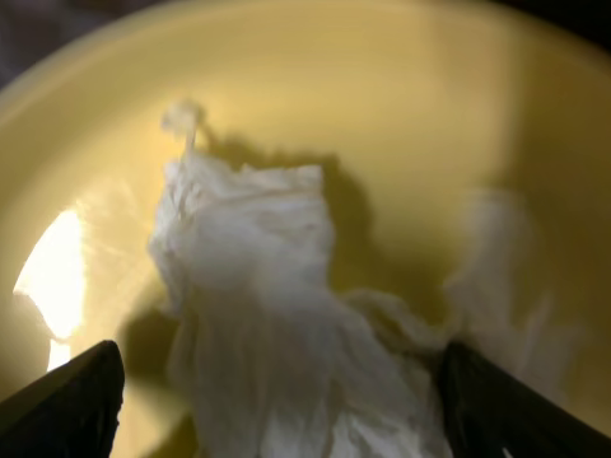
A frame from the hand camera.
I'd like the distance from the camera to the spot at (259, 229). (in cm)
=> 9
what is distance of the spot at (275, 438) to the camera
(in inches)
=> 4
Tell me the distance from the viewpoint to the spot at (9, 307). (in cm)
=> 9
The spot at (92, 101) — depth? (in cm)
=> 7
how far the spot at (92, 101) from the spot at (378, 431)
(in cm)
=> 9
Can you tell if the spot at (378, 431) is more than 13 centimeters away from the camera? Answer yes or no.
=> no
